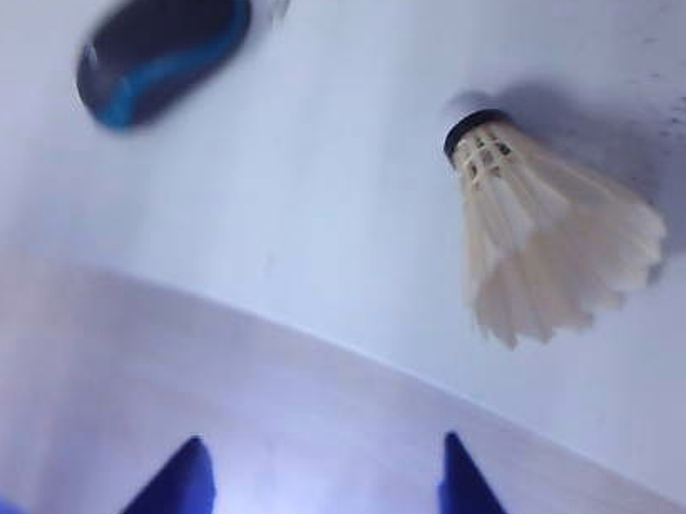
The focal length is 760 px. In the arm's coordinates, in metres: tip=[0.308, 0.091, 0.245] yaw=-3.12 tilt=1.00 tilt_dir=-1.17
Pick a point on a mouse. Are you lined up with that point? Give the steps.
Mouse: pixel (174, 32)
Where the gripper would land, going straight down: (653, 441)
Offset right in the picture ≈ -0.188 m
Offset up in the picture ≈ 0.167 m
Picture right, in the arm's axes = (cos(yaw), sin(yaw)) = (cos(-3.12), sin(-3.12)) = (-1.000, -0.022)
Picture up, in the arm's axes = (-sin(yaw), cos(yaw)) = (0.022, -1.000)
Move = offset right × picture right + offset up × picture up = -0.188 × (-1.000, -0.022) + 0.167 × (0.022, -1.000) = (0.192, -0.163) m
Target = tip + move = (0.308, 0.091) + (0.192, -0.163) = (0.500, -0.072) m
Length of the move = √(0.192² + (-0.163)²) = 0.252 m
Lined up (within 0.02 m)? 0.252 ≥ 0.02, so no
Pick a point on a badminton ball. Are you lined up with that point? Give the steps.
Badminton ball: pixel (561, 241)
Where the gripper would land, going straight down: (653, 441)
Offset right in the picture ≈ -0.019 m
Offset up in the picture ≈ 0.058 m
Picture right, in the arm's axes = (cos(yaw), sin(yaw)) = (cos(-3.12), sin(-3.12)) = (-1.000, -0.022)
Picture up, in the arm's axes = (-sin(yaw), cos(yaw)) = (0.022, -1.000)
Move = offset right × picture right + offset up × picture up = -0.019 × (-1.000, -0.022) + 0.058 × (0.022, -1.000) = (0.020, -0.058) m
Target = tip + move = (0.308, 0.091) + (0.020, -0.058) = (0.328, 0.033) m
Length of the move = √(0.020² + (-0.058)²) = 0.061 m
Lined up (within 0.02 m)? 0.061 ≥ 0.02, so no
